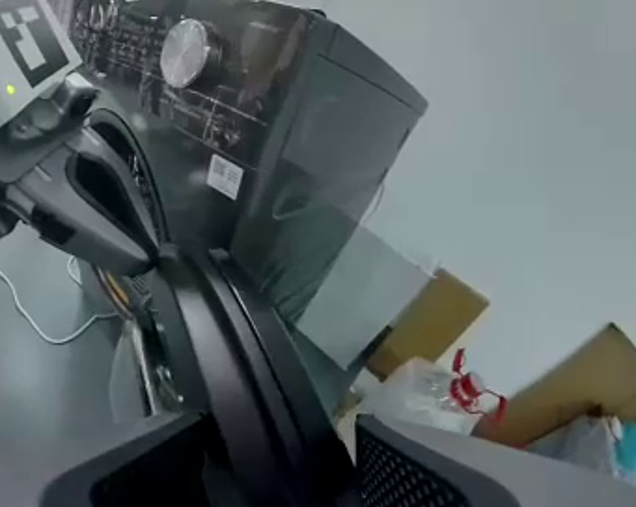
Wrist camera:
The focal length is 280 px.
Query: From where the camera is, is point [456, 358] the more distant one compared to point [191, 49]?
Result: yep
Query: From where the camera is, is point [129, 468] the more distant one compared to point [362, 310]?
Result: nope
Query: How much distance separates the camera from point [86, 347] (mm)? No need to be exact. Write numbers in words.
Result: six hundred thirty-three millimetres
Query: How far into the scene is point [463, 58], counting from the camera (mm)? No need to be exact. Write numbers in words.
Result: six hundred eighty-five millimetres
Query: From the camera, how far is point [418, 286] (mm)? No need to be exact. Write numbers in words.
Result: seven hundred fifty-two millimetres
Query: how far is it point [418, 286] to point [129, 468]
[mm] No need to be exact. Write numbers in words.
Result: seven hundred sixty-nine millimetres
